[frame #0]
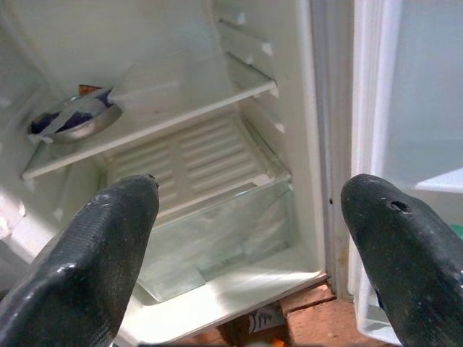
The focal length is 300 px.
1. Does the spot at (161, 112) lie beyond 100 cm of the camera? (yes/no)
no
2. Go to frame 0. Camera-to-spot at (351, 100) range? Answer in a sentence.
Measured from the camera, the spot at (351, 100) is 24.2 cm away.
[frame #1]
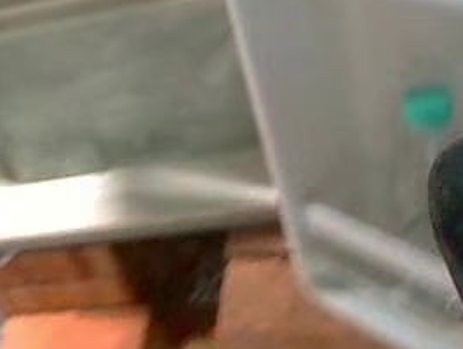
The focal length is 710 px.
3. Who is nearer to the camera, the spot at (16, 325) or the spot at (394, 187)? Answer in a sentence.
Comparing the spot at (16, 325) and the spot at (394, 187), the smaller distance from the camera belongs to the spot at (394, 187).
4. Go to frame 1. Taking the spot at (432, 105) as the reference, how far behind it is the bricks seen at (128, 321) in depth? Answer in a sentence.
Along the optical axis, the bricks seen at (128, 321) are offset behind the spot at (432, 105) by 46.1 cm.
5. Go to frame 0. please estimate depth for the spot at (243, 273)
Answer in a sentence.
The z-distance from the camera to the spot at (243, 273) is 63.6 cm.
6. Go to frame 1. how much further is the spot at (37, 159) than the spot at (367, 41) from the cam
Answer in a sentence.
Compared with the spot at (367, 41), the spot at (37, 159) is farther from the lens by 39.0 cm.
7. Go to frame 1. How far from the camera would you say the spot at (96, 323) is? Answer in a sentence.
The z-distance from the camera to the spot at (96, 323) is 89.8 cm.
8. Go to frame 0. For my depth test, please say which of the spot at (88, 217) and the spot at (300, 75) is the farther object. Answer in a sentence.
In terms of distance to the camera, between the spot at (88, 217) and the spot at (300, 75) the larger belongs to the spot at (300, 75).
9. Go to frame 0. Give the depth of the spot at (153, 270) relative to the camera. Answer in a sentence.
From the lens, the spot at (153, 270) is about 56.9 cm away.
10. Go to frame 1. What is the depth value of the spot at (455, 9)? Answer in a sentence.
The camera sees the spot at (455, 9) at a depth of 33.2 cm.
